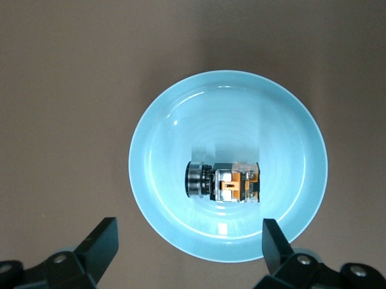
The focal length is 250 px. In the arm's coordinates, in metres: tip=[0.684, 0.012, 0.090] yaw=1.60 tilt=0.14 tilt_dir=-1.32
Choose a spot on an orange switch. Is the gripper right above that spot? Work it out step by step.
Orange switch: at (222, 182)
Going straight down, the gripper lands at: (202, 199)
Offset right in the image: about 0.019 m
Offset up in the image: about 0.017 m
Image right, in the arm's axes = (cos(yaw), sin(yaw)) = (cos(1.60), sin(1.60)) = (-0.029, 1.000)
Image up, in the arm's axes = (-sin(yaw), cos(yaw)) = (-1.000, -0.029)
Move = offset right * image right + offset up * image up = 0.019 * (-0.029, 1.000) + 0.017 * (-1.000, -0.029) = (-0.018, 0.019) m
Target = tip + move = (0.684, 0.012) + (-0.018, 0.019) = (0.666, 0.031) m
Length of the move = sqrt((-0.018)^2 + 0.019^2) = 0.026 m
Lined up (within 0.02 m)? 0.026 >= 0.02, so no
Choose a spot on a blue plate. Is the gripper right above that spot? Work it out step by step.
Blue plate: at (158, 124)
Going straight down, the gripper lands at: (202, 199)
Offset right in the image: about -0.044 m
Offset up in the image: about 0.068 m
Image right, in the arm's axes = (cos(yaw), sin(yaw)) = (cos(1.60), sin(1.60)) = (-0.029, 1.000)
Image up, in the arm's axes = (-sin(yaw), cos(yaw)) = (-1.000, -0.029)
Move = offset right * image right + offset up * image up = -0.044 * (-0.029, 1.000) + 0.068 * (-1.000, -0.029) = (-0.067, -0.046) m
Target = tip + move = (0.684, 0.012) + (-0.067, -0.046) = (0.617, -0.034) m
Length of the move = sqrt((-0.067)^2 + (-0.046)^2) = 0.081 m
Lined up (within 0.02 m)? 0.081 >= 0.02, so no
